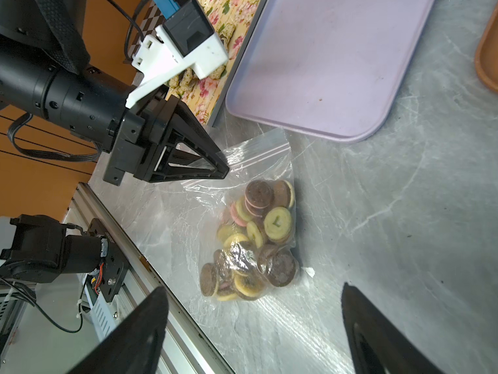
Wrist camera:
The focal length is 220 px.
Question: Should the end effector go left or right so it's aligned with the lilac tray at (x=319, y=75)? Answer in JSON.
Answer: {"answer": "right"}

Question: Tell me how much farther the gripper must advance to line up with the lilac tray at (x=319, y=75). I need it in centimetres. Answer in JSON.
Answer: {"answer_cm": 21.8}

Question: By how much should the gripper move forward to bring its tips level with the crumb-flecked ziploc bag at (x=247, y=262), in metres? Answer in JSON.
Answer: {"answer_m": 0.088}

